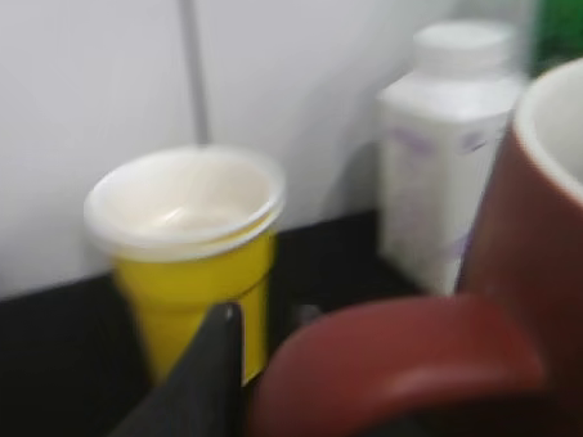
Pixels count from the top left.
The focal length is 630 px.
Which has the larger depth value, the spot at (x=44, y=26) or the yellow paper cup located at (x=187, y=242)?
The spot at (x=44, y=26).
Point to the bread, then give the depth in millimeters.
No bread visible.
